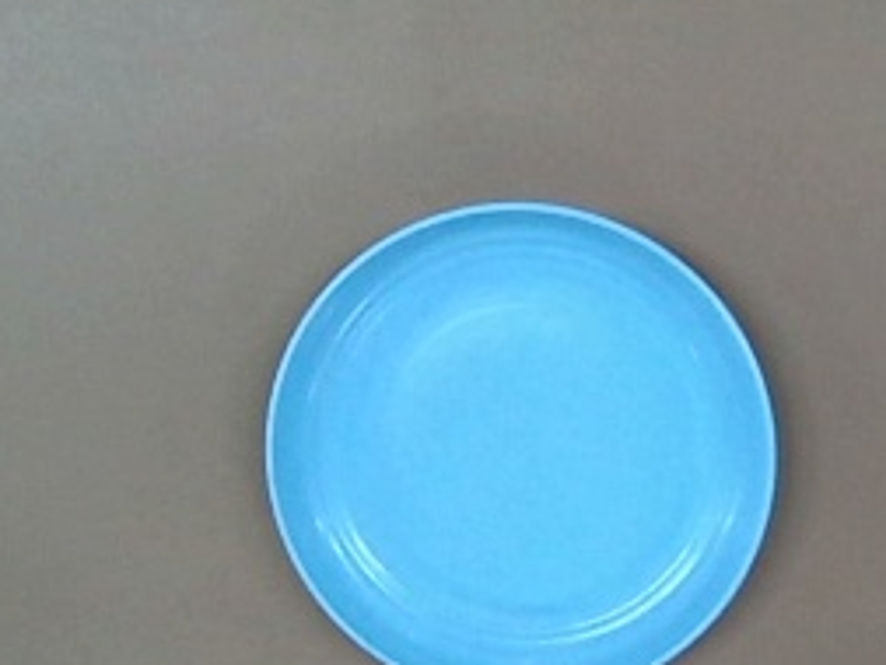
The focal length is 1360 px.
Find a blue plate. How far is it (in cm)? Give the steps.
Location: (516, 432)
Endpoints: (267, 453), (772, 453)
Span in the image = 772 - 267 = 505 px
Real span ≈ 19.9 cm
Depth = focal length · real span / span in the image = 1360 · 19.9 / 505 = 53.6 cm
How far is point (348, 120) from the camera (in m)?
0.535
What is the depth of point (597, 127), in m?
0.534
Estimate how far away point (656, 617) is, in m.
0.553
